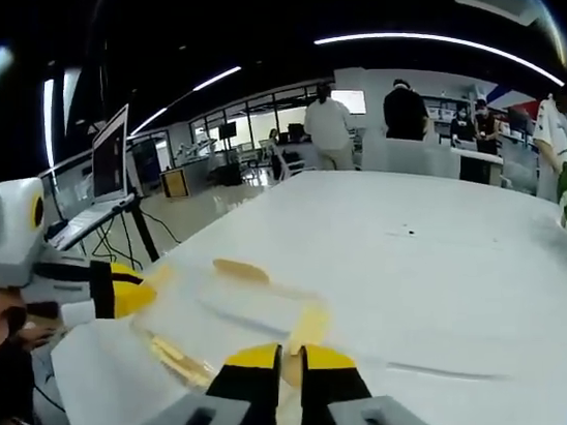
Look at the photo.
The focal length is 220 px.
**what depth is the point at x=202, y=347 at
1) 82.5 centimeters
2) 10.1 centimeters
3) 40.9 centimeters
4) 20.3 centimeters**
4

**Is the point at x=224, y=129 more than 200 centimeters from where the picture was taken?
1) Yes
2) No**
1

**Let me check the distance from the point at x=224, y=129 to the point at x=154, y=170.
1) 109.8 centimeters
2) 167.6 centimeters
3) 256.1 centimeters**
3

